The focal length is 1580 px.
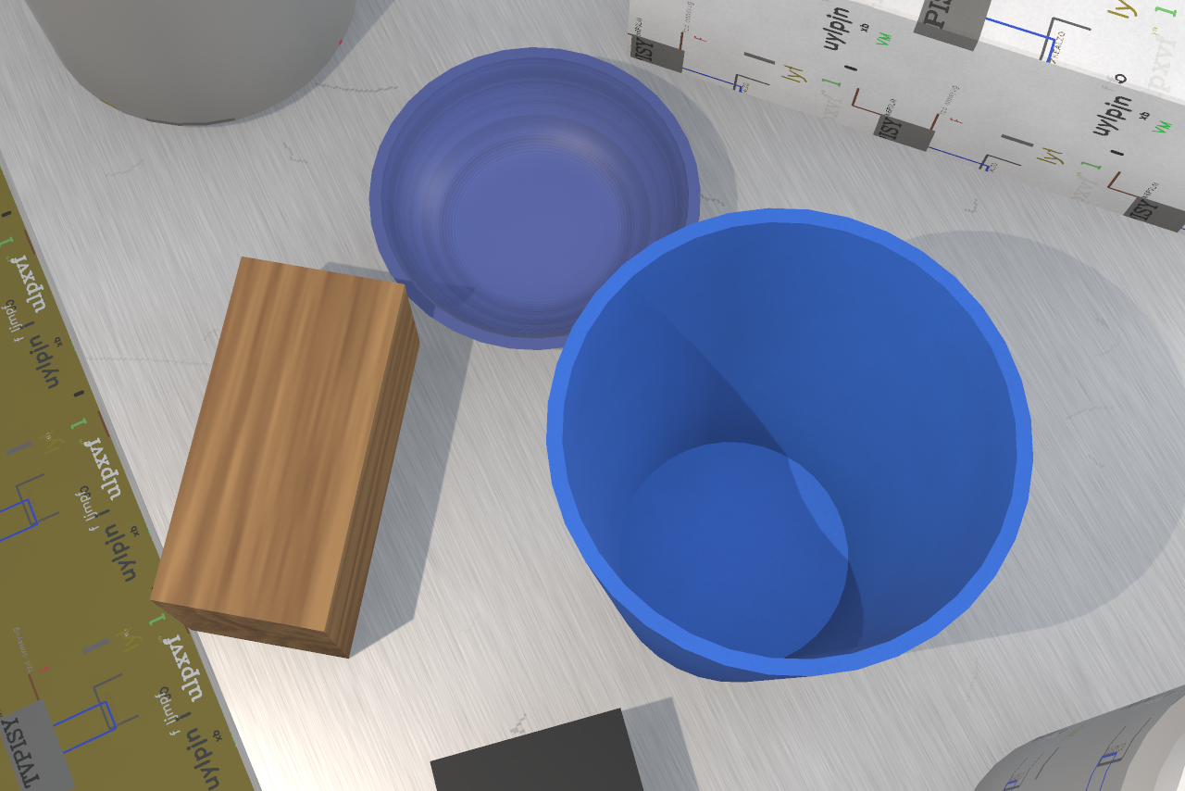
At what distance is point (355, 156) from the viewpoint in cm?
43.0

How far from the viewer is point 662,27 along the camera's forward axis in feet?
1.376

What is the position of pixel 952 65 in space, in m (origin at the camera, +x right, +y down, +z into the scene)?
(0.089, -0.081, 0.389)

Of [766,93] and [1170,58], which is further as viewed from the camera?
[766,93]

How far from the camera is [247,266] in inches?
14.80

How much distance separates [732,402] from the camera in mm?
381

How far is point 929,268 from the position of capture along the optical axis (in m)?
0.303

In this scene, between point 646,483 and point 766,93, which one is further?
point 766,93

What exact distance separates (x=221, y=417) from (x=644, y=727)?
12.6cm

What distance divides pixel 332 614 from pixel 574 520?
0.092 m

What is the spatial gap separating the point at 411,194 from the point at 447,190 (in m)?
0.012

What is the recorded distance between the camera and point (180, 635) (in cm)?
121.8

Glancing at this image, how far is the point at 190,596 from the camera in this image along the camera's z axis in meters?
0.351

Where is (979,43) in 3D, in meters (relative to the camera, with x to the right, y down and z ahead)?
(0.092, -0.084, 0.377)

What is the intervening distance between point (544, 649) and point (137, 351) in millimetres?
132

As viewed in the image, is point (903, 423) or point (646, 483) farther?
point (646, 483)

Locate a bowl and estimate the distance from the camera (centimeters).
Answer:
[526,191], 42.3 centimeters

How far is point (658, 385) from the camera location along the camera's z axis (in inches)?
14.01
